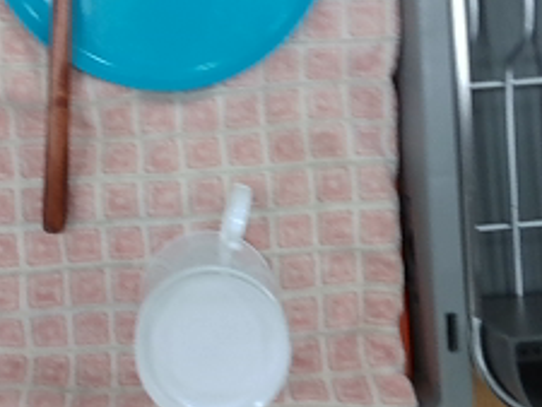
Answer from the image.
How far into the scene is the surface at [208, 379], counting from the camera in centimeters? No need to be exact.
31 cm or so.

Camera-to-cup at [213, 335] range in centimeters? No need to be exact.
The cup at [213, 335] sits about 31 cm away.

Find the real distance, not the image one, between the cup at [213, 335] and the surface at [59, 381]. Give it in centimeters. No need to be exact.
It comes to 12 cm.

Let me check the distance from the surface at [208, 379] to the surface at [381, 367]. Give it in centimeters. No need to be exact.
They're about 11 cm apart.

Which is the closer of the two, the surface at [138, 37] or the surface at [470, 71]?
That's the surface at [138, 37].

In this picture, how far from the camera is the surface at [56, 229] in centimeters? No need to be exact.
Looks like 37 cm.

